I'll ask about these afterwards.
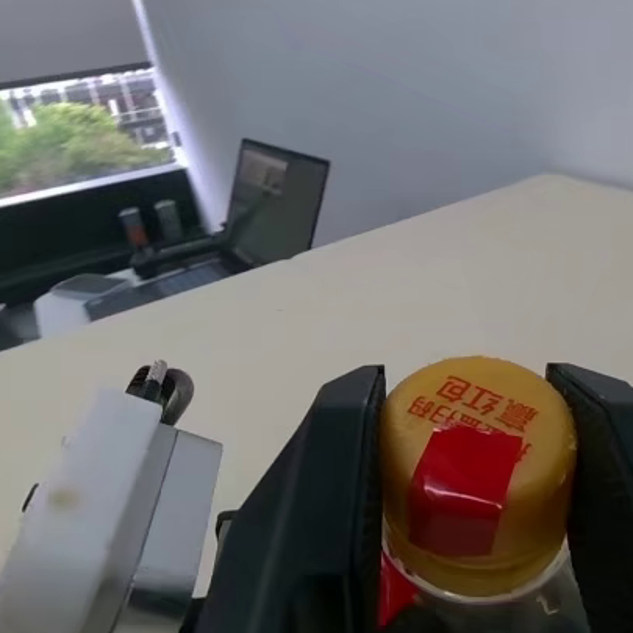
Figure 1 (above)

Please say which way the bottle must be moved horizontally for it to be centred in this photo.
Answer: left
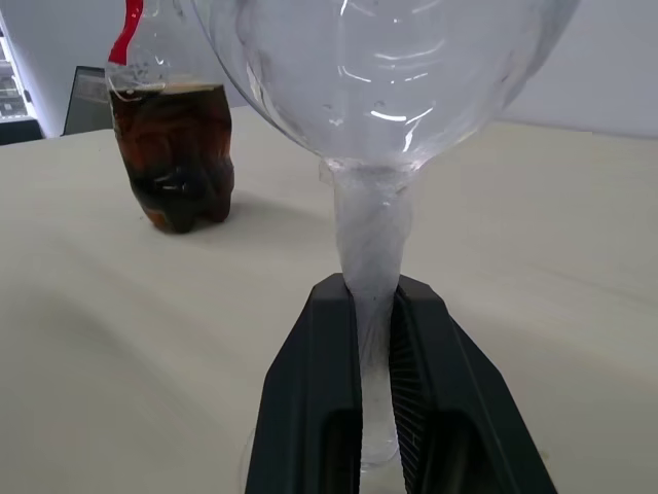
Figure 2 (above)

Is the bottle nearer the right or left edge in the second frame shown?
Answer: left
